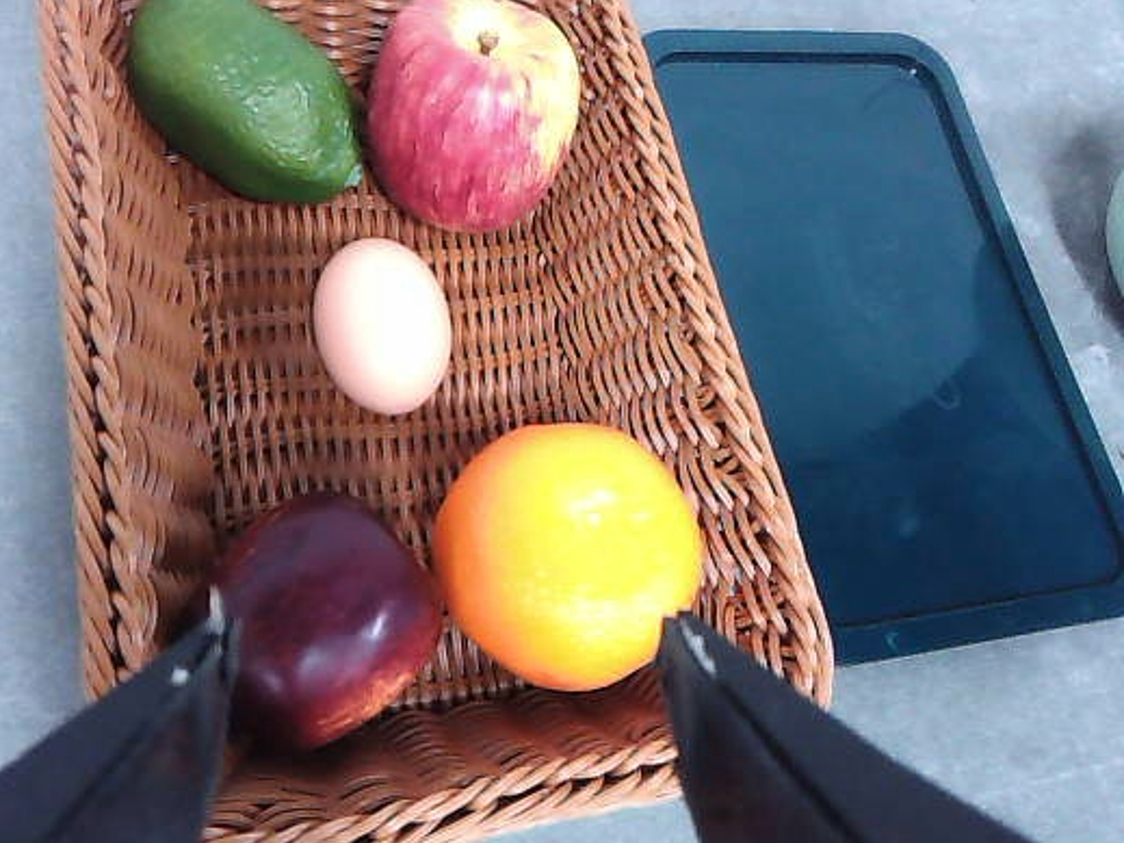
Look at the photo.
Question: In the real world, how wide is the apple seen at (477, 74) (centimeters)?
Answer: Something like 6.6 centimeters.

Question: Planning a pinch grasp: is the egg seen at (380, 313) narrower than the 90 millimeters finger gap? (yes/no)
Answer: Yes.

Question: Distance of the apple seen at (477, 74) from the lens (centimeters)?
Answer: The depth is 30.4 centimeters.

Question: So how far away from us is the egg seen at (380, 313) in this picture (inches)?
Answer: The camera is 11.9 inches from the egg seen at (380, 313).

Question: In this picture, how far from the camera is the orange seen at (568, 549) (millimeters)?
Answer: About 266 millimeters.

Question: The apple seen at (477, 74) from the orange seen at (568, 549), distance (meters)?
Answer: I get 0.148 meters.

